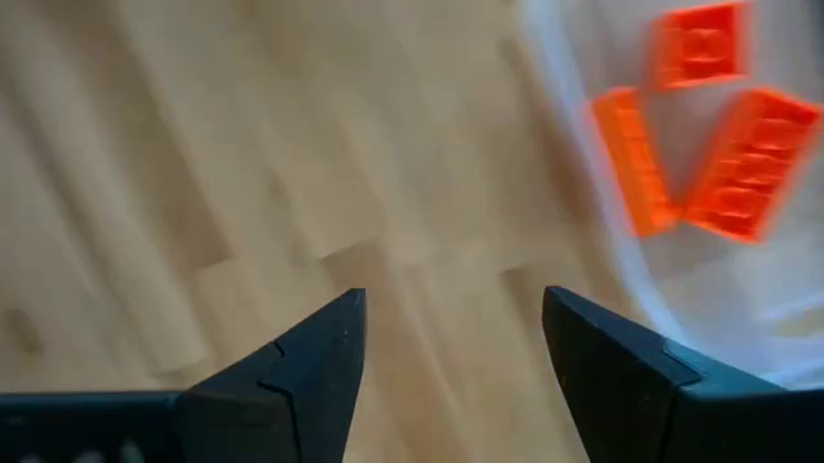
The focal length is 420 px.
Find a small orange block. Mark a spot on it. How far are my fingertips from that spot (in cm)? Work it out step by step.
Where the fingertips would meet: at (461, 304), depth ≈ 10.9 cm
Small orange block: at (765, 136), depth ≈ 18.6 cm
Forward = object depth − fingertip depth = 18.6 − 10.9 = 7.7 cm
Right of the fingertips ≈ 14.4 cm
Down from the fingertips ≈ -6.2 cm
Straight-line distance = √(forward² + right² + down²) = √(7.7² + 14.4² + (-6.2)²) = 17.5 cm
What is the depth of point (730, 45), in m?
0.175
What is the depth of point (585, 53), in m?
0.208
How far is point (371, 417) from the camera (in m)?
0.251
